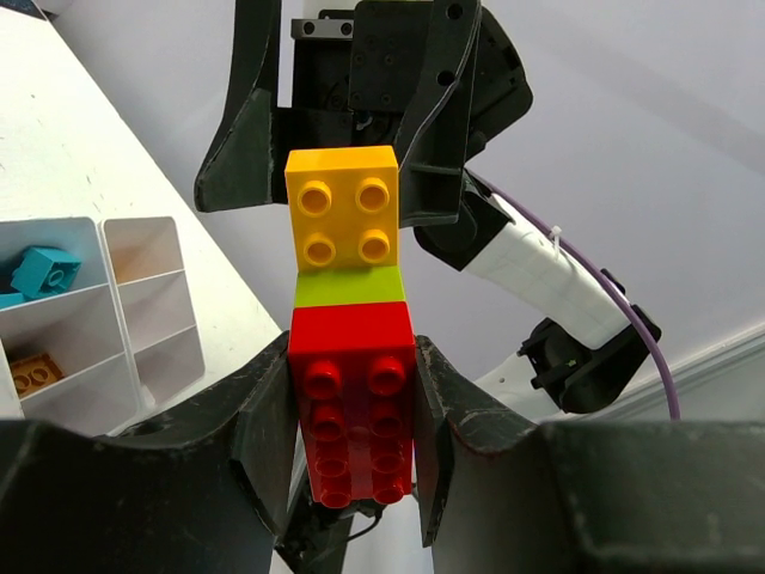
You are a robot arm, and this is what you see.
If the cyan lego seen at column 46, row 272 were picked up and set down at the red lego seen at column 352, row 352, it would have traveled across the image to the right.
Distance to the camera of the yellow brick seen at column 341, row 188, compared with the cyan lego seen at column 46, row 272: closer.
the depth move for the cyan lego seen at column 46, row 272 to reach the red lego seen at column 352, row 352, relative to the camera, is closer
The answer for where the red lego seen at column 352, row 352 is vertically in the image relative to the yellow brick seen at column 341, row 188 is down.
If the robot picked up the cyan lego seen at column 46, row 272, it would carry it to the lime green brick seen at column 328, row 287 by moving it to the right in the frame.
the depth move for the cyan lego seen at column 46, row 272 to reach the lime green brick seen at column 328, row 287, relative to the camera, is closer
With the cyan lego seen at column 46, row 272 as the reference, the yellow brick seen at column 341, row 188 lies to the right in the picture.
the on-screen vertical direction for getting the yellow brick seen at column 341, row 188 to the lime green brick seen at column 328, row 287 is down
